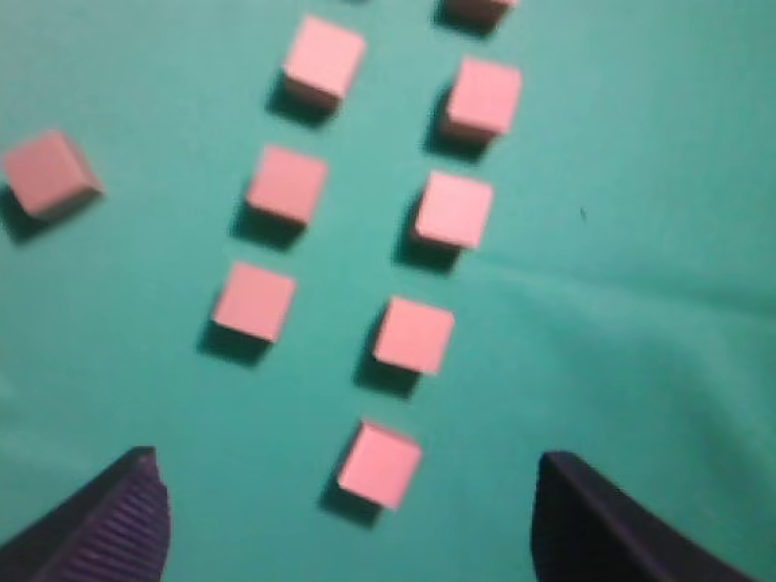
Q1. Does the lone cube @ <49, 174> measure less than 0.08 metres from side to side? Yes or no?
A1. Yes.

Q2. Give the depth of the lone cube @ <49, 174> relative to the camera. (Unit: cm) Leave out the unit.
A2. 30.2

